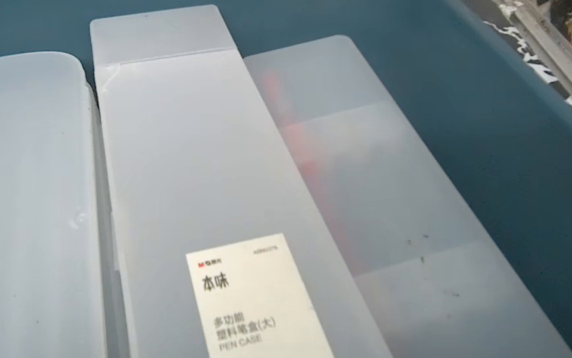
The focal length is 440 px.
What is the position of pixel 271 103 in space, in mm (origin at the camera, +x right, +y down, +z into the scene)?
(-9, -37, 229)

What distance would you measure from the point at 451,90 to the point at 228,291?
0.14 metres

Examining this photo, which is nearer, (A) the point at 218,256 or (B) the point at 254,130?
(A) the point at 218,256

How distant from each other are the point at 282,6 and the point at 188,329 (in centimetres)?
18.1

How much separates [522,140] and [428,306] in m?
0.07

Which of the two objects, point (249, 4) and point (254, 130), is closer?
point (254, 130)

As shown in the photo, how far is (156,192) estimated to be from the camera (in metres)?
0.15

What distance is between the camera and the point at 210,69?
200 mm

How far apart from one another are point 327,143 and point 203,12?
93 mm

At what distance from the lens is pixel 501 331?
169 mm

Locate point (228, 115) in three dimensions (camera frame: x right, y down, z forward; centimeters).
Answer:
(-2.5, -2.5, 18.2)

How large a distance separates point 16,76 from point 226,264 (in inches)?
5.88

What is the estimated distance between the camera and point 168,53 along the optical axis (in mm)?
204

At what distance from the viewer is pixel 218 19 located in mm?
226

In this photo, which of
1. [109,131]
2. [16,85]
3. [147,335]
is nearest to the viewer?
[147,335]

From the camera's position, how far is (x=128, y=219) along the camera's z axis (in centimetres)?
14.5

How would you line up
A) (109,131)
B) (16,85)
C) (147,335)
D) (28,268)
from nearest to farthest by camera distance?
1. (147,335)
2. (28,268)
3. (109,131)
4. (16,85)

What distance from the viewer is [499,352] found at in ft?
0.54

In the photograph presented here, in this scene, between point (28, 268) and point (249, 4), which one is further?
point (249, 4)

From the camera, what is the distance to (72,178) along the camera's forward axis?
0.555ft

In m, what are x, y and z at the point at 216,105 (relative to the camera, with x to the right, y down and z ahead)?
(-0.031, -0.029, 0.185)

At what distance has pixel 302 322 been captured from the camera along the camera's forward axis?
13.1 centimetres

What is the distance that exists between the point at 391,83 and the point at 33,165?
0.610 feet
